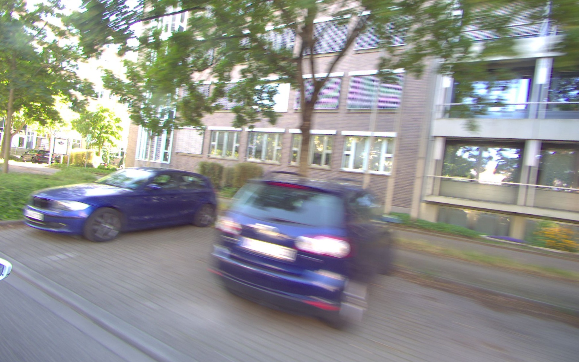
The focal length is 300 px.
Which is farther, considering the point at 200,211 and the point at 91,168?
the point at 91,168

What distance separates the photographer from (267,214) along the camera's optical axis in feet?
10.4

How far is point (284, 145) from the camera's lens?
2057cm

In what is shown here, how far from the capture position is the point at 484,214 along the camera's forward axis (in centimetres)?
1500

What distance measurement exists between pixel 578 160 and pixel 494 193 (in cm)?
349

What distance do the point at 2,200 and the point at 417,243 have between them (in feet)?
31.8

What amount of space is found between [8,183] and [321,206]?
7697mm

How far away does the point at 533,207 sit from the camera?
44.5ft

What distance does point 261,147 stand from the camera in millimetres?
21593

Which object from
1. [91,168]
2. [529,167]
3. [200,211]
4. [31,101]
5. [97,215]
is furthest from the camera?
[91,168]

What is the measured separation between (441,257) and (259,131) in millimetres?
16432

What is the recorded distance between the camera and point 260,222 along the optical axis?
3.09 m

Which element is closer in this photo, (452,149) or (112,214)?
(112,214)

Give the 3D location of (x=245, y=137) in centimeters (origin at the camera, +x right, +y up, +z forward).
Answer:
(-335, 368, 2220)

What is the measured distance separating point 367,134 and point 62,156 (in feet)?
84.9

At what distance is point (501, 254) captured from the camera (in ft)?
24.3

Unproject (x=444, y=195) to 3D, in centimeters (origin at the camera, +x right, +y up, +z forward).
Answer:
(822, -35, 1593)

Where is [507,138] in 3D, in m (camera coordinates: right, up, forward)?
(9.95, 2.23, 13.68)

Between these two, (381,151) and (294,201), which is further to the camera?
(381,151)

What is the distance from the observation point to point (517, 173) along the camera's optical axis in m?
15.2

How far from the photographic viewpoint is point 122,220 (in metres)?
5.70

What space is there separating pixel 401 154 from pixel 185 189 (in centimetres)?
1285

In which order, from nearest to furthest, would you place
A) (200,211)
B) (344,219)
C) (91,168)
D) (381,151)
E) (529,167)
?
(344,219) → (200,211) → (529,167) → (381,151) → (91,168)
